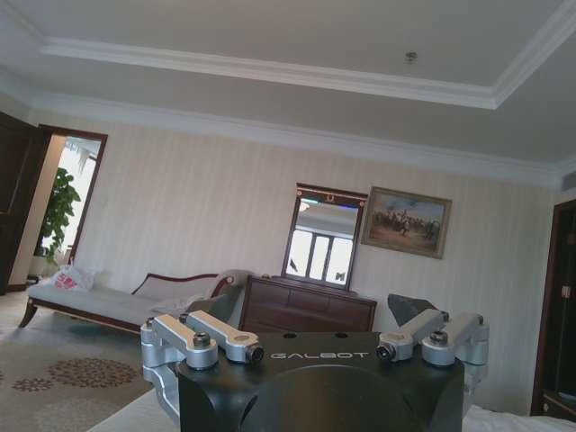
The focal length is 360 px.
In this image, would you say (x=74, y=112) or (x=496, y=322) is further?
(x=74, y=112)

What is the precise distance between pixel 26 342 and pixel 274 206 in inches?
94.93

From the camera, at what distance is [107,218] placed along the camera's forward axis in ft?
12.70

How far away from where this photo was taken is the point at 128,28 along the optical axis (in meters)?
2.71

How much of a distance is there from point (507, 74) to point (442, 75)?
1.376ft

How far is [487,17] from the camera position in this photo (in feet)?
6.58

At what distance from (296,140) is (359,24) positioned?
65.16 inches

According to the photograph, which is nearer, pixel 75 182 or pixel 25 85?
pixel 25 85

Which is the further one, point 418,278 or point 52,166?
point 52,166

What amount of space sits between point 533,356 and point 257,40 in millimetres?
3645

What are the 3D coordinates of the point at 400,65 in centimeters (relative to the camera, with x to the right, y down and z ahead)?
(82.8, -113.6, 259.5)

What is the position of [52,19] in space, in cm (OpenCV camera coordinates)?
(-183.1, -155.9, 275.0)

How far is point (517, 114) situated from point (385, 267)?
1720mm

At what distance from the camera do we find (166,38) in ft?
8.99

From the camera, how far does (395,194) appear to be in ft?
11.86

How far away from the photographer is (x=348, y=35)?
2.36 metres

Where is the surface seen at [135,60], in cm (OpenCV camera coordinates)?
(-128.5, -133.8, 297.1)

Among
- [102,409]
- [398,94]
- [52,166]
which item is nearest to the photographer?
[102,409]

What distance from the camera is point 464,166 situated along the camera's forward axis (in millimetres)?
3568

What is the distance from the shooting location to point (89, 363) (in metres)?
2.66

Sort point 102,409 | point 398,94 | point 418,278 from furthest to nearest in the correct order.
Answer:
1. point 418,278
2. point 398,94
3. point 102,409

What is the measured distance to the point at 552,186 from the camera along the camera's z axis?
3.46 meters

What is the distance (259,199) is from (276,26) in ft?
5.81
